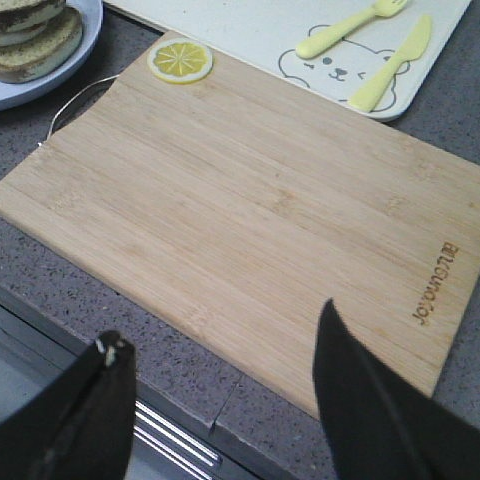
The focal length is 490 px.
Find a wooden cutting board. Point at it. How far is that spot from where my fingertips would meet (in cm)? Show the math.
Where the fingertips would meet: pixel (224, 363), depth ≈ 11.7 cm
Wooden cutting board: pixel (233, 200), depth ≈ 37.0 cm
Forward = object depth − fingertip depth = 37.0 − 11.7 = 25.3 cm
Right of the fingertips ≈ 1.3 cm
Down from the fingertips ≈ -5.3 cm
Distance = √(forward² + right² + down²) = √(25.3² + 1.3² + (-5.3)²) = 25.9 cm
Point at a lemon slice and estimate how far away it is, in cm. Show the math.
Pixel: (178, 60)
Opposite edges: (147, 60), (212, 60)
Apparent size = 212 − 147 = 65 px
True size ≈ 5.9 cm
Depth = focal length × true size / apparent size = 490 × 5.9 / 65 = 44.5 cm
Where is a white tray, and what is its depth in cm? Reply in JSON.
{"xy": [260, 32], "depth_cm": 49.7}
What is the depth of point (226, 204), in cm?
36.7
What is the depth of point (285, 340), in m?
0.313
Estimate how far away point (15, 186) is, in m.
0.372
